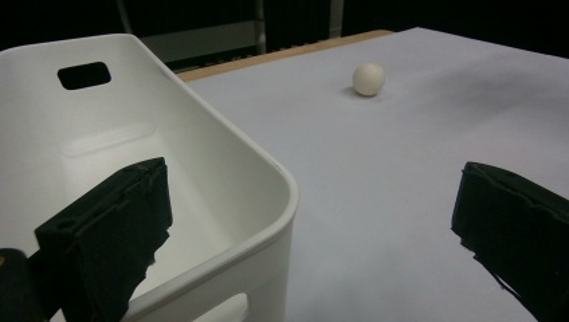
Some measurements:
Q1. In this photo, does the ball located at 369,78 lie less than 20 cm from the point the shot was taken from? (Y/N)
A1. N

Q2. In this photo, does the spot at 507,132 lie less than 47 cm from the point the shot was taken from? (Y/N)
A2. Y

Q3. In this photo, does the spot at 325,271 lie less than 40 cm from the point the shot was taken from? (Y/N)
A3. Y

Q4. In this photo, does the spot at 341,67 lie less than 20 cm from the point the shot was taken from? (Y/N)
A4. N

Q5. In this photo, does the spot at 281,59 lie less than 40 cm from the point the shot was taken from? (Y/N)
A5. N

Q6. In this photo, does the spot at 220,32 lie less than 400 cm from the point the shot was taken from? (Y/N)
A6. Y

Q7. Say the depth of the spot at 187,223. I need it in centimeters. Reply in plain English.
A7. The range from the camera to the spot at 187,223 is 21.1 cm.

